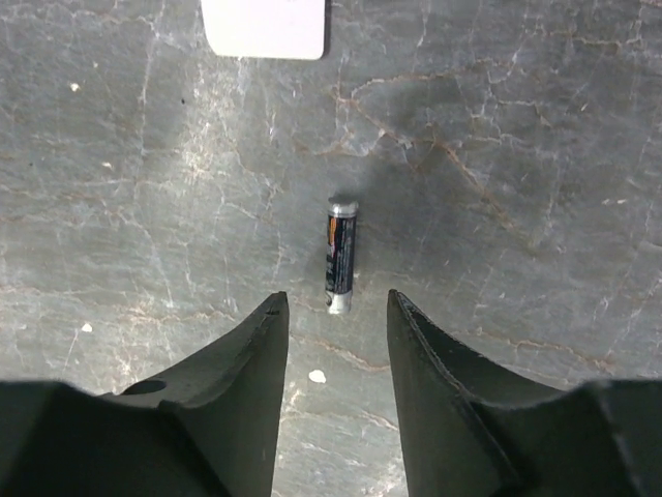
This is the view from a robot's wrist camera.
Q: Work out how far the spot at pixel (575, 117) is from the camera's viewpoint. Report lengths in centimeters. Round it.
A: 13 cm
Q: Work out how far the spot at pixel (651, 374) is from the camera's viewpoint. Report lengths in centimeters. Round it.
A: 17 cm
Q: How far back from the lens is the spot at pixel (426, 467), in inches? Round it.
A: 3 in
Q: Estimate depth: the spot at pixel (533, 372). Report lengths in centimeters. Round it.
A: 17 cm
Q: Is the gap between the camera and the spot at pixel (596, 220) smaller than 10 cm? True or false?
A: false
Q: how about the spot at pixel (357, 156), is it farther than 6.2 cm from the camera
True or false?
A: true
